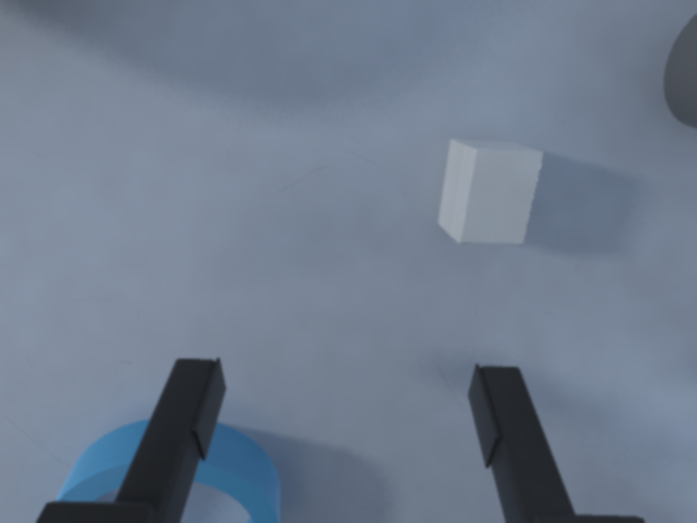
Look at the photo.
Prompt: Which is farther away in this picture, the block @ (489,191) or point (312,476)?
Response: point (312,476)

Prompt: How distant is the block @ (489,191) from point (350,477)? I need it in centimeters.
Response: 15.7 centimeters

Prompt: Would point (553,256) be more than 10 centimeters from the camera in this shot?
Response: yes

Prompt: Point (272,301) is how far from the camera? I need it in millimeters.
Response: 181 millimeters

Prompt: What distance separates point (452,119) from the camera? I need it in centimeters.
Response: 16.3 centimeters

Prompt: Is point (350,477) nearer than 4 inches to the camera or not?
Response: no

